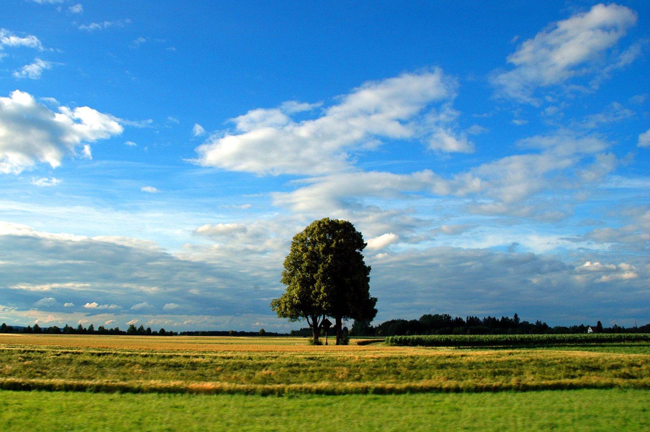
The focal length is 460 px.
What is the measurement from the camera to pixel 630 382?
54.1 ft

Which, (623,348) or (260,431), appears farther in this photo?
(623,348)

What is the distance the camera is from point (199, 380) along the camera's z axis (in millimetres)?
17062

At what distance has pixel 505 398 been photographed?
14.0 meters

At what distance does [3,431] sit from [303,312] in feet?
127

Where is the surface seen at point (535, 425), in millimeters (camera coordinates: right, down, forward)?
(4967, 4948, 10812)

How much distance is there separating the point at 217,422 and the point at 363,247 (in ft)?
130

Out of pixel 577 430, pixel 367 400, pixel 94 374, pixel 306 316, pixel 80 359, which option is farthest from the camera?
pixel 306 316

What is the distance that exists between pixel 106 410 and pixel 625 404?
14578mm

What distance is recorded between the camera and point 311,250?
48719mm

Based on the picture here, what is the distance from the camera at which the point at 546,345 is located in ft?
186

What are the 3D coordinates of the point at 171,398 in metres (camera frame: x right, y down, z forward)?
(-4.69, 5.59, 14.00)

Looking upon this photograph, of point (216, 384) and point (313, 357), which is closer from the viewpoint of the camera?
point (216, 384)

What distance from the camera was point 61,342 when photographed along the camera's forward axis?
1676 inches

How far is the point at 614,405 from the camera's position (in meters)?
12.9

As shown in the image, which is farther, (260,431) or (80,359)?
(80,359)

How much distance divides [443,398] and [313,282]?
34690mm

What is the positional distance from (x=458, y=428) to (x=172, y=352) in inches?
821

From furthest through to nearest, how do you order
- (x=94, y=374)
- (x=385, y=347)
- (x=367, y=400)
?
(x=385, y=347), (x=94, y=374), (x=367, y=400)

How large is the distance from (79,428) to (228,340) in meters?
56.5

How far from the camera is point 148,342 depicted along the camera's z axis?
46.7 metres

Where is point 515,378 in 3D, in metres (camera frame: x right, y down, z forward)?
(7.24, 6.16, 17.38)

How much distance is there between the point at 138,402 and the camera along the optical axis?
44.4ft
